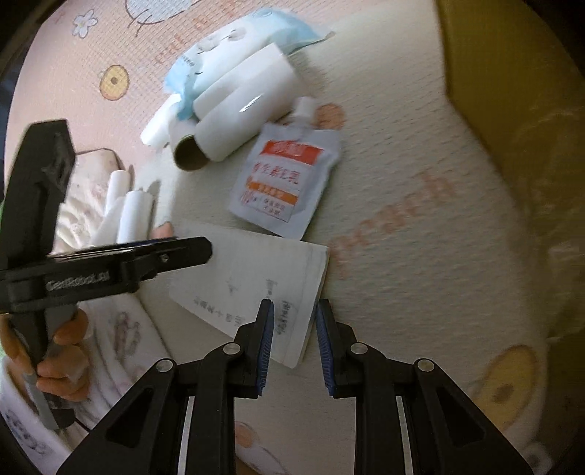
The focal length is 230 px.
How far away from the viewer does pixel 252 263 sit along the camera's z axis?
0.448 feet

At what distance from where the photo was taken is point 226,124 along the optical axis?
13.9 centimetres

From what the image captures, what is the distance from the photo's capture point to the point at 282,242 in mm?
128

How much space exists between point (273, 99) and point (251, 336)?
0.147 metres

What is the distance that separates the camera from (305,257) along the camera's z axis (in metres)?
0.120

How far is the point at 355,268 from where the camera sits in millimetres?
113

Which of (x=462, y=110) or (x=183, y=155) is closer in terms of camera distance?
(x=462, y=110)

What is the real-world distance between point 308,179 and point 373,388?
0.107 meters

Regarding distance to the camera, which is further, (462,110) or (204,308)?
(204,308)

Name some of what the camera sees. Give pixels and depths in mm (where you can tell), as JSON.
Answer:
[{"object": "cardboard box", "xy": [511, 91]}, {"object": "blue-and-white pack", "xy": [234, 40]}, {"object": "white spiral notebook", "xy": [249, 278], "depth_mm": 136}]

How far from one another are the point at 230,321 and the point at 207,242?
0.056 m

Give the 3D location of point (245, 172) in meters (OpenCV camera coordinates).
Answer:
(-0.032, -0.052, 0.148)

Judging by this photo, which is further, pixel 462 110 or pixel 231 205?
pixel 231 205

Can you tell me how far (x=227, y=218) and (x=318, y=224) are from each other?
0.233ft

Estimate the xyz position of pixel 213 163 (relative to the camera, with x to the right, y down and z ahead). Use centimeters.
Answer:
(-6.9, -7.4, 17.9)

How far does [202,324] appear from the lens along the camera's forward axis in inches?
6.28

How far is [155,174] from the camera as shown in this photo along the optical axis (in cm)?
22.9

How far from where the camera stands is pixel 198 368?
0.070m
